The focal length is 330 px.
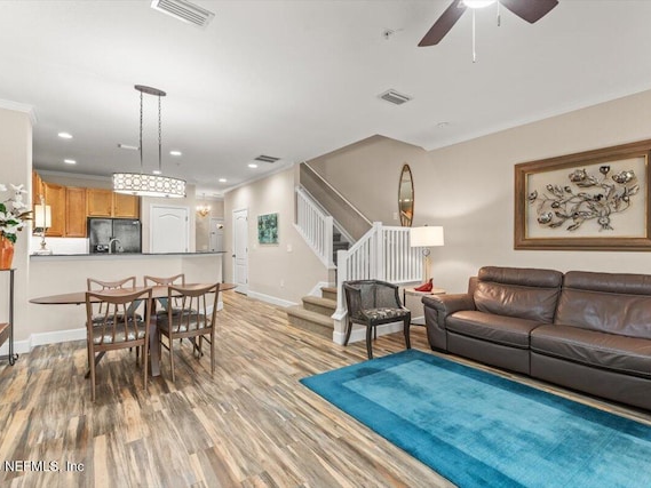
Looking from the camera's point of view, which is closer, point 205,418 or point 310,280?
point 205,418

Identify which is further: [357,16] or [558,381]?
[558,381]

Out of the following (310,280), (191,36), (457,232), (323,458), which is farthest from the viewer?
(310,280)

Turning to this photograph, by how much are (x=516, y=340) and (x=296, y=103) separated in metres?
3.29

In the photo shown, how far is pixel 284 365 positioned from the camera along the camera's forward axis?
3.60 metres

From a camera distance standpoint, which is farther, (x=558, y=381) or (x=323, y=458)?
(x=558, y=381)

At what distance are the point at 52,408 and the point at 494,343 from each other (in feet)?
13.0

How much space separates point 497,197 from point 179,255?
15.6ft

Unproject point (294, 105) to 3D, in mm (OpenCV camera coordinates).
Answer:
(-345, -1542, 3726)

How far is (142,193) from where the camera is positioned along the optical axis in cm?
365

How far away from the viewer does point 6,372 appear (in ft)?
11.0

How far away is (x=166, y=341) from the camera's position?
4.65m

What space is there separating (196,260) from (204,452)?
392 centimetres

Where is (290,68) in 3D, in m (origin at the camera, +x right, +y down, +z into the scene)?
(-0.31, -1.53, 2.90)

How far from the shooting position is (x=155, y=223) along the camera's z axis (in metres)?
7.55

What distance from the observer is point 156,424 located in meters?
2.42

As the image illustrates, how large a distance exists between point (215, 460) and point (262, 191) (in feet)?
19.9

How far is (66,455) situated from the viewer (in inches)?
81.3

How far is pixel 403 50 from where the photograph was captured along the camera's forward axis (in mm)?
2657

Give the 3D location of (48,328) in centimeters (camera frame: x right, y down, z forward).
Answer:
(-362, 111, 436)

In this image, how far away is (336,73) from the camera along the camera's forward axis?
118 inches

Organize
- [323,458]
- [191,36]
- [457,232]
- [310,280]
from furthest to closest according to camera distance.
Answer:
[310,280], [457,232], [191,36], [323,458]

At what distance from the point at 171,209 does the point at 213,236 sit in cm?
275
